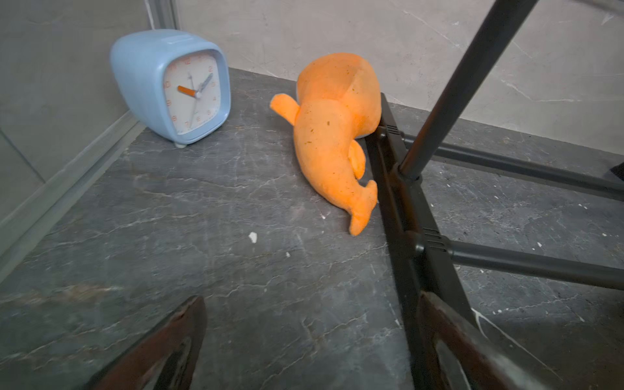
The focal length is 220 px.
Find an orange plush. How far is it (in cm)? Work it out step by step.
Location: (336, 114)
Edge pixels: (309, 64), (376, 200)
Size in pixels = √((376 − 309)² + (200 − 64)²) = 152 px
True size ≈ 16.9 cm
Depth = focal length × true size / size in pixels = 220 × 16.9 / 152 = 24.5 cm
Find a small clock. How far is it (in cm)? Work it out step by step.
Location: (170, 68)
Edge pixels: (126, 102), (226, 63)
Size in pixels = √((226 − 126)² + (102 − 63)²) = 107 px
True size ≈ 10.1 cm
Depth = focal length × true size / size in pixels = 220 × 10.1 / 107 = 20.8 cm
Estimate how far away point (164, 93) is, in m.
0.194
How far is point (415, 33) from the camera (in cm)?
39.0
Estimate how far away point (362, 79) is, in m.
0.252
